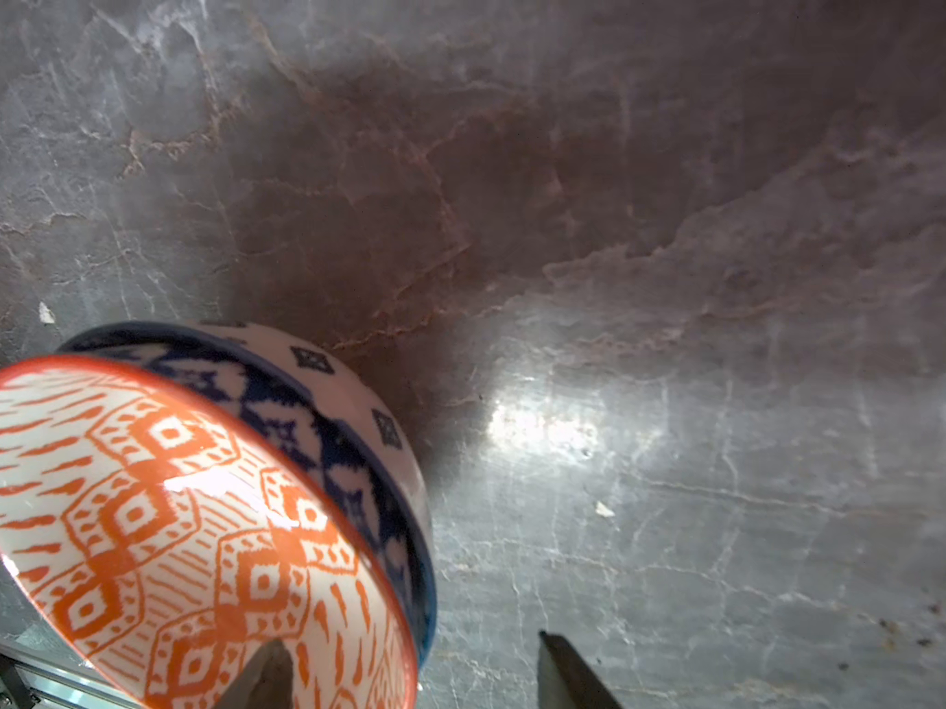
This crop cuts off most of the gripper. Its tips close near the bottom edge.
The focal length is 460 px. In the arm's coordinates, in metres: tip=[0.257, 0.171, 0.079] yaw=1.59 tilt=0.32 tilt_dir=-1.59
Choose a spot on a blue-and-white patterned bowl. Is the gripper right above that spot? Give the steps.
Blue-and-white patterned bowl: at (363, 426)
Spot straight below the gripper: (410, 666)
Error right in the picture ≈ -0.017 m
Error up in the picture ≈ 0.040 m
Picture right, in the arm's axes = (cos(yaw), sin(yaw)) = (cos(1.59), sin(1.59)) = (-0.019, 1.000)
Picture up, in the arm's axes = (-sin(yaw), cos(yaw)) = (-1.000, -0.019)
Move = error right · picture right + error up · picture up = -0.017 · (-0.019, 1.000) + 0.040 · (-1.000, -0.019) = (-0.040, -0.018) m
Goal = tip + move = (0.257, 0.171) + (-0.040, -0.018) = (0.217, 0.153) m
Length of the move = √((-0.040)² + (-0.018)²) = 0.044 m
Lined up (within 0.02 m)? 0.044 ≥ 0.02, so no
